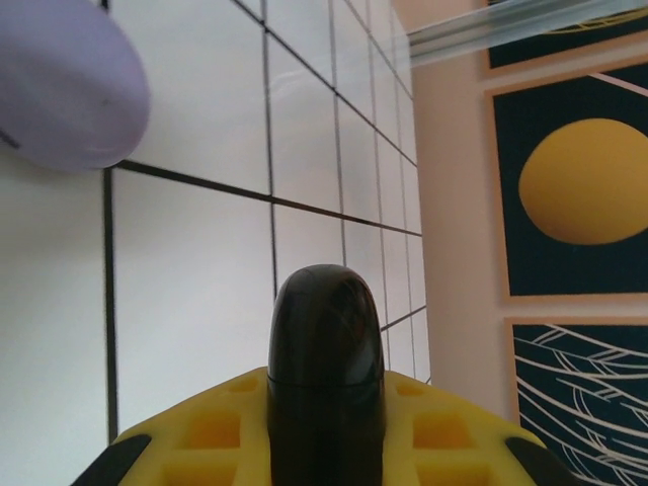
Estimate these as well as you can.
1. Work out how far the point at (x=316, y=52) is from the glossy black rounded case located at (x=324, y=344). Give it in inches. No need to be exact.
Approx. 11in
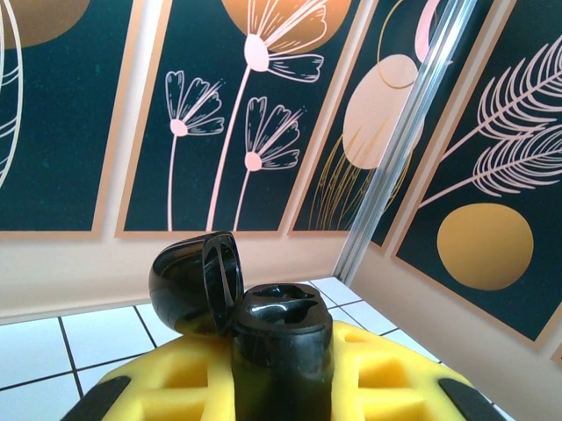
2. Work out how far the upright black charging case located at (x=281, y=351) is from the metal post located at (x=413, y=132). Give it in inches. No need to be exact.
Approx. 33in
